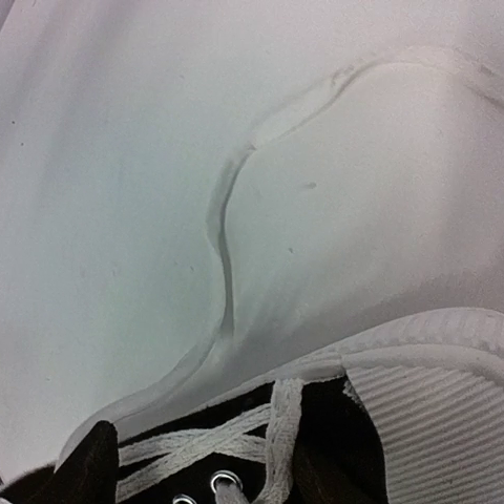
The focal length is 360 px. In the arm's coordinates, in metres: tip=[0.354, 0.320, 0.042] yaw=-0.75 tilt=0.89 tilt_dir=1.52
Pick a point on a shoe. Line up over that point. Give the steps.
Shoe: at (418, 410)
Where the gripper would land: (227, 425)
Error right in the image ~ 0.054 m
Error up in the image ~ 0.002 m
Image right, in the arm's axes = (cos(yaw), sin(yaw)) = (cos(-0.75), sin(-0.75)) = (0.732, -0.682)
Image up, in the arm's axes = (-sin(yaw), cos(yaw)) = (0.682, 0.732)
Move = error right * image right + error up * image up = 0.054 * (0.732, -0.682) + 0.002 * (0.682, 0.732) = (0.041, -0.035) m
Target = tip + move = (0.354, 0.320) + (0.041, -0.035) = (0.395, 0.285) m
Distance to move = sqrt(0.041**2 + (-0.035)**2) = 0.054 m
Lined up already (within 0.02 m)? 0.054 >= 0.02, so no
